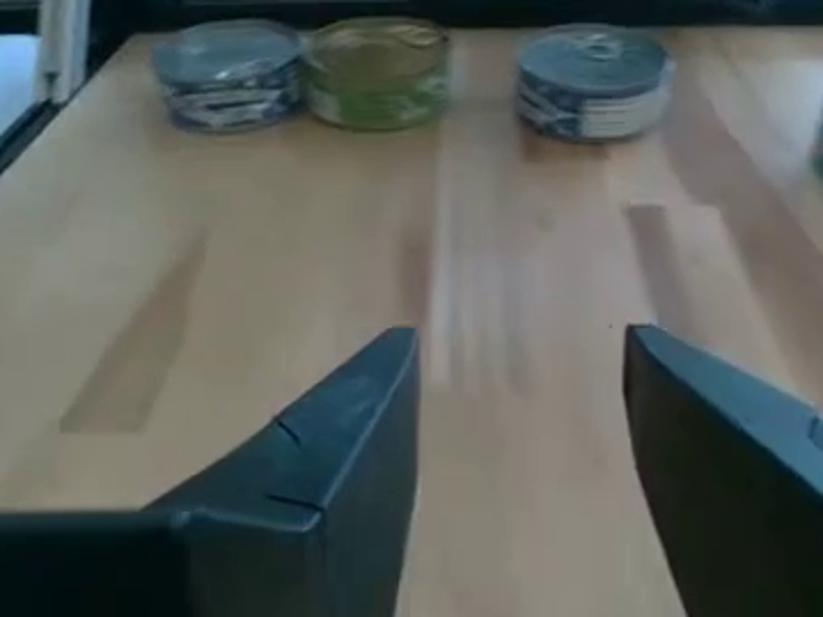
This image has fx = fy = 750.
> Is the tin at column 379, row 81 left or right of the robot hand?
I'd say left.
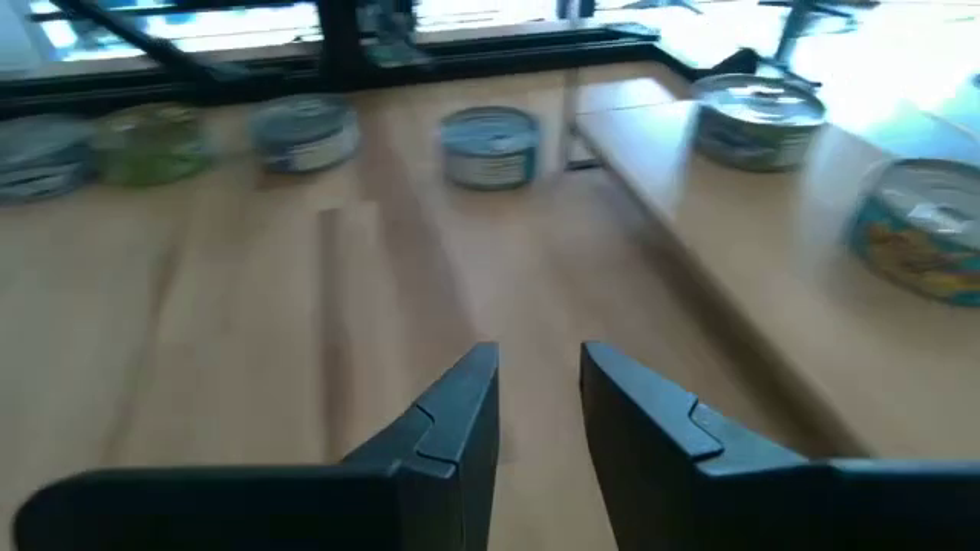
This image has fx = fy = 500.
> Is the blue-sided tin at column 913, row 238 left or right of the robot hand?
I'd say right.
